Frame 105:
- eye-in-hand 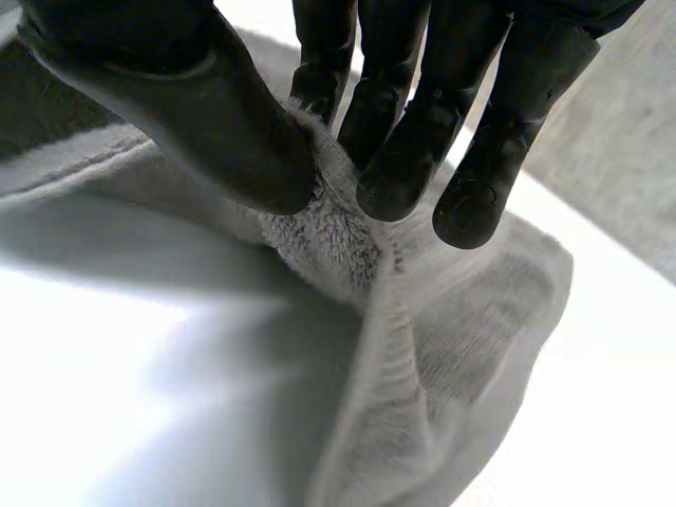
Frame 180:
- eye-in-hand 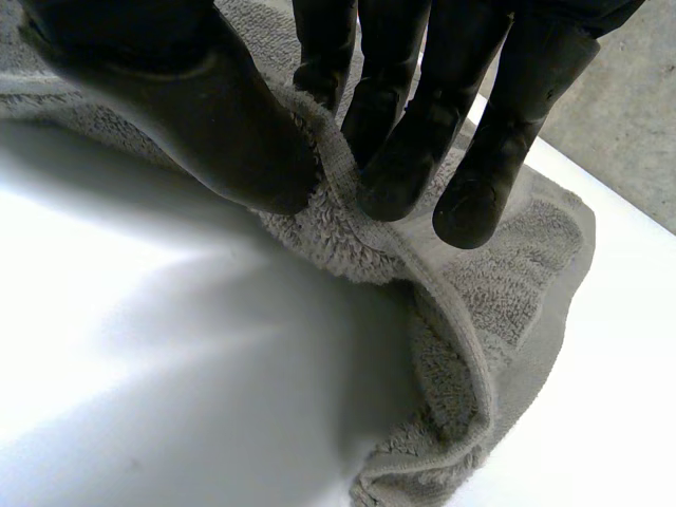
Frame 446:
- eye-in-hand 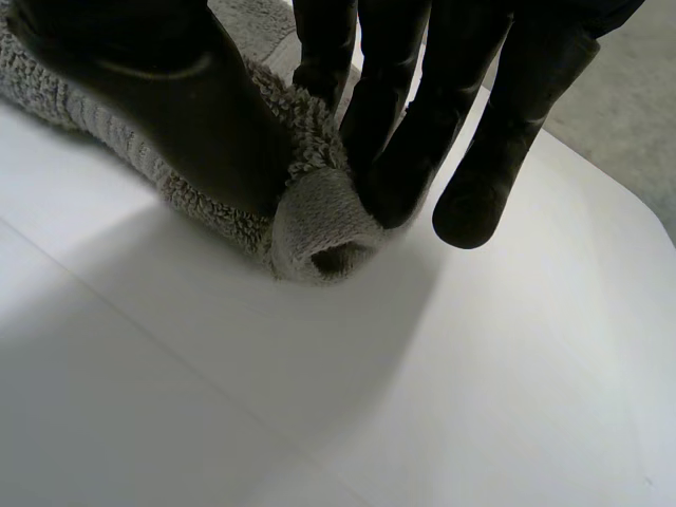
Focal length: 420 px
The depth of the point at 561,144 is 0.475 metres.
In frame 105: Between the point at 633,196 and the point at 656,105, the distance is 0.117 metres.
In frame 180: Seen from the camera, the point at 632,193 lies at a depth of 0.560 metres.
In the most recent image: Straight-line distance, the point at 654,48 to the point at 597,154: 0.121 metres.
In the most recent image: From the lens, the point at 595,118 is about 0.495 metres away.
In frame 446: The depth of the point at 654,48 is 0.444 metres.
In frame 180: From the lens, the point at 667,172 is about 0.531 metres away.
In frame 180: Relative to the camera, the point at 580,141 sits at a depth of 0.594 metres.
